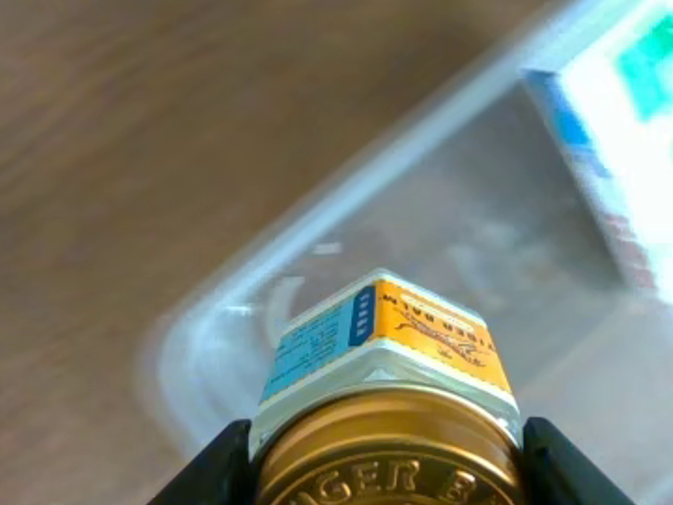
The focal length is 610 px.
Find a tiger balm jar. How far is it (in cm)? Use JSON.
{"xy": [384, 434], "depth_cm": 7.6}
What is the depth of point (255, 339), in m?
0.27
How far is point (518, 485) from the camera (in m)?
0.08
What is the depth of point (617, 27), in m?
0.20
